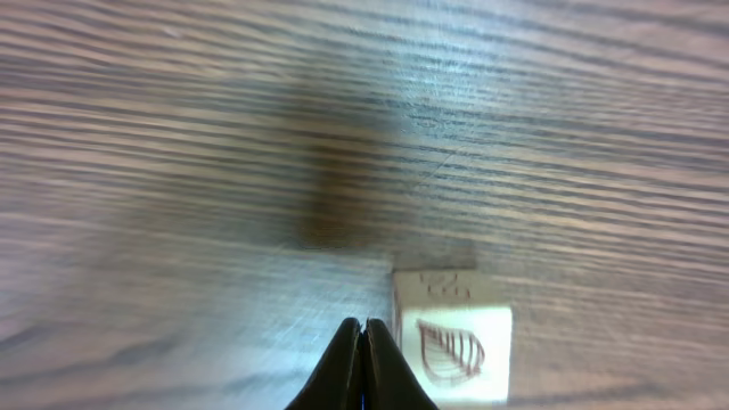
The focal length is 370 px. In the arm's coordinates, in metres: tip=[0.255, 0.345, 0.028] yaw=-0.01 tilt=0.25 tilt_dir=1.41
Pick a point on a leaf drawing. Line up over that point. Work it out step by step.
Leaf drawing: pixel (451, 349)
Where the gripper would land: (357, 286)
Gap right in the picture ≈ 0.024 m
Gap up in the picture ≈ -0.005 m
Picture right, in the arm's axes = (cos(yaw), sin(yaw)) = (cos(-0.01), sin(-0.01)) = (1.000, -0.010)
Picture up, in the arm's axes = (-sin(yaw), cos(yaw)) = (0.010, 1.000)
Move = gap right × picture right + gap up × picture up = 0.024 × (1.000, -0.010) + (-0.005) × (0.010, 1.000) = (0.024, -0.005) m
Goal = tip + move = (0.255, 0.345) + (0.024, -0.005) = (0.279, 0.340) m
Distance to move = √(0.024² + (-0.005)²) = 0.025 m
Lined up already (within 0.02 m)? 0.025 ≥ 0.02, so no
